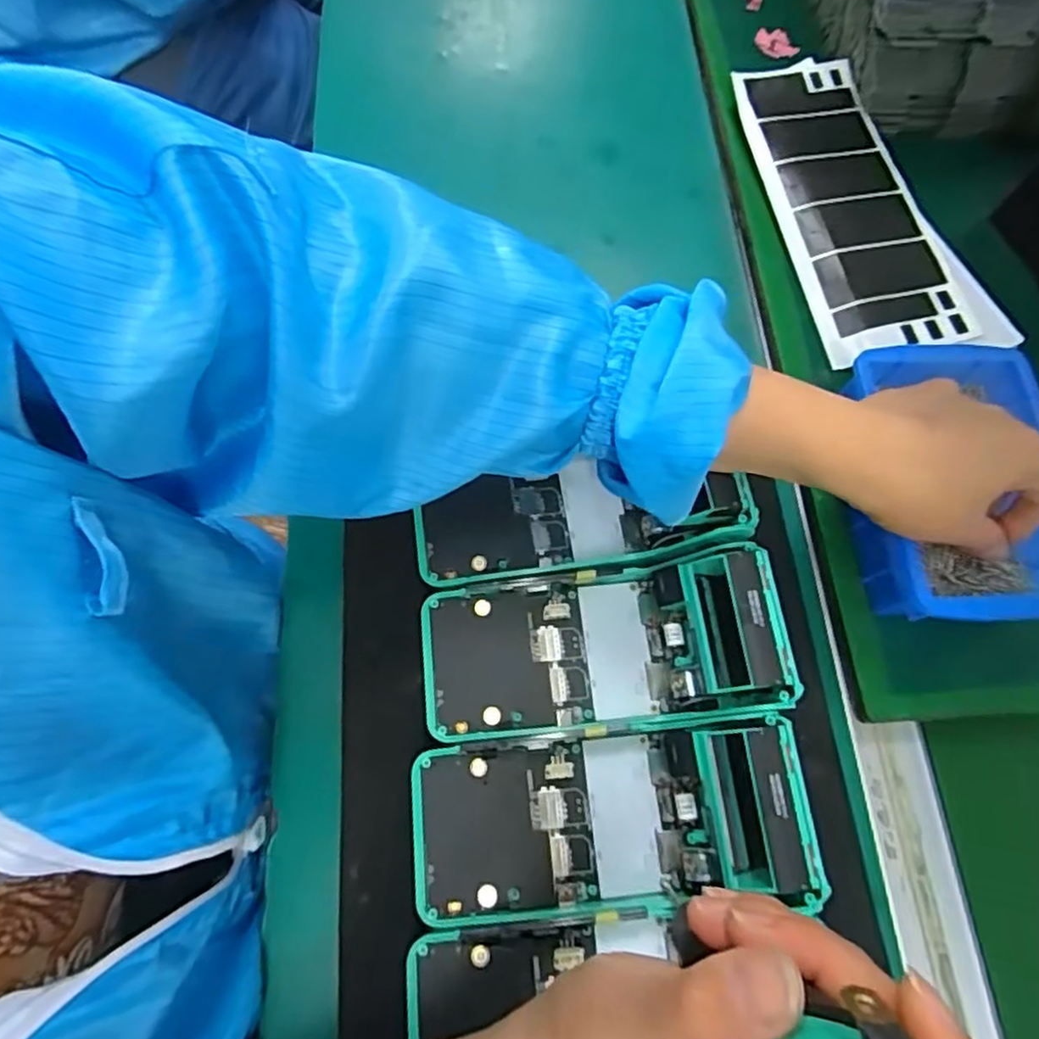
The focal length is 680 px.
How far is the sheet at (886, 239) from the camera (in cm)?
46.9
